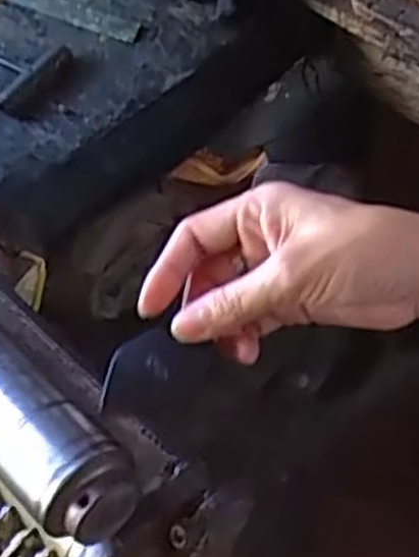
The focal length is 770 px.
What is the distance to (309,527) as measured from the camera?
1334 millimetres

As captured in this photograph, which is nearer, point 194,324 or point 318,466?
point 194,324

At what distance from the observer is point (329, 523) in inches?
52.83

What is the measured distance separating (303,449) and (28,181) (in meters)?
0.773

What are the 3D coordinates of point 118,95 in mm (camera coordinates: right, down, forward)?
(-92, -192, 827)

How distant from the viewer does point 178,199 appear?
1536 millimetres

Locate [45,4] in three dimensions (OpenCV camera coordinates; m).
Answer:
(-0.180, -0.308, 0.900)

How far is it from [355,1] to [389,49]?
6.3cm

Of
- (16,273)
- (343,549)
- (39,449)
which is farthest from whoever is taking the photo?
(343,549)

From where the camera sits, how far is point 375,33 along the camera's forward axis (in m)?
0.817

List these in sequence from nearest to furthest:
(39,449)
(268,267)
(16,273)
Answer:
(39,449) < (268,267) < (16,273)

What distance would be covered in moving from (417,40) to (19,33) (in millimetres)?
441

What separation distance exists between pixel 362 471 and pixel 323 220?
1.106 metres

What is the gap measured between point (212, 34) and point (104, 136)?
0.170m

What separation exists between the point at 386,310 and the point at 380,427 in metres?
1.062

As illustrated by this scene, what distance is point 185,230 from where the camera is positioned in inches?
14.38

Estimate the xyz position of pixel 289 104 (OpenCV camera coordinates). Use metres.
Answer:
(0.132, -0.285, 1.255)

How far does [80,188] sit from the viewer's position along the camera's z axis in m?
0.837

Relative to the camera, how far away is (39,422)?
0.305 m

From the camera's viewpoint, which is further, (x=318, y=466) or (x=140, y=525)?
(x=318, y=466)

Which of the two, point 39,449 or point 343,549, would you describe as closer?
point 39,449

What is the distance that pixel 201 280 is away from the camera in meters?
0.382

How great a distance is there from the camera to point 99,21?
88.3 cm
